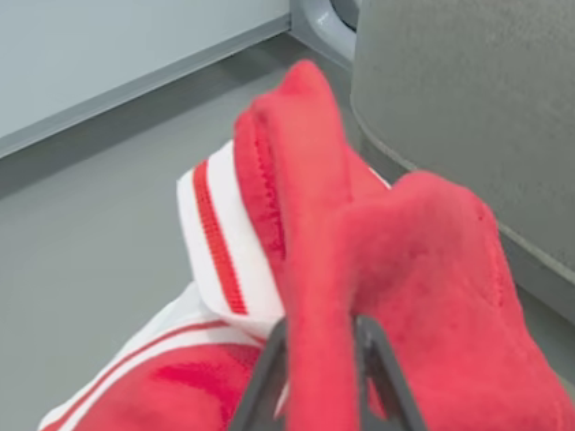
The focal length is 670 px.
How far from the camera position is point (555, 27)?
1.353ft

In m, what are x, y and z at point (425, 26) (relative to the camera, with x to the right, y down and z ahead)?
(0.098, -0.132, 0.488)

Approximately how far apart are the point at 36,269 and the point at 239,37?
347 millimetres

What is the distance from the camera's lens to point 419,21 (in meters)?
0.49

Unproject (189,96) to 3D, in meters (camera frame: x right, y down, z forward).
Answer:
(-0.116, -0.141, 0.830)

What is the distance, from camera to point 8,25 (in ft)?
2.00

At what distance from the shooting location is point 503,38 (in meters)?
0.44

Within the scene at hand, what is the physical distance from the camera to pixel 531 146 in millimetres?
455

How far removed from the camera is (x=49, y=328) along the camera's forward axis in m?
0.59

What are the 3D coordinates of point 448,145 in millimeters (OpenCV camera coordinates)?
(123, -53, 516)

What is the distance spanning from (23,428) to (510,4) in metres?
0.47

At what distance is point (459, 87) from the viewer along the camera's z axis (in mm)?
483

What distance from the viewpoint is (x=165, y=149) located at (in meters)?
0.76

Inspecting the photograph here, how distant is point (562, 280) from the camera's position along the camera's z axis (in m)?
0.49
